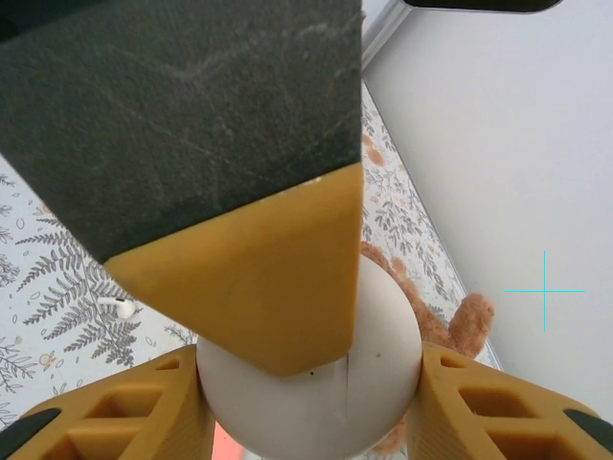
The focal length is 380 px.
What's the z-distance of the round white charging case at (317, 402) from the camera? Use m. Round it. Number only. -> 0.07
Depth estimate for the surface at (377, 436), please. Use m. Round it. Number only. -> 0.08
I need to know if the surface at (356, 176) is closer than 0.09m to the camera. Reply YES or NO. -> YES.
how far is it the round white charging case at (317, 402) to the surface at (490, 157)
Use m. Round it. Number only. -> 0.69
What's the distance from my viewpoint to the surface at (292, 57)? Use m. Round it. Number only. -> 0.04
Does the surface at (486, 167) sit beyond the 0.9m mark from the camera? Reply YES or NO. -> NO.
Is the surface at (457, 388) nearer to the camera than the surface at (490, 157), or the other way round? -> surface at (457, 388)
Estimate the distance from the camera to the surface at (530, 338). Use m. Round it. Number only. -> 0.60
